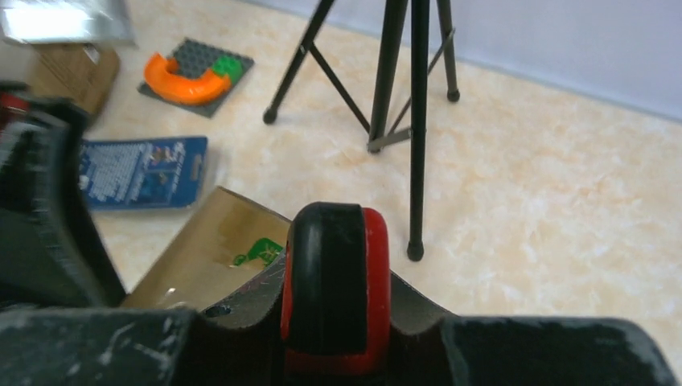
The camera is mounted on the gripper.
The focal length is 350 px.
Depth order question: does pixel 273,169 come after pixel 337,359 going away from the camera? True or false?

True.

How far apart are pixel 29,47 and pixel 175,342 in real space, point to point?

~15.6 cm.

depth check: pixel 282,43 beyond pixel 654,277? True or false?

True.

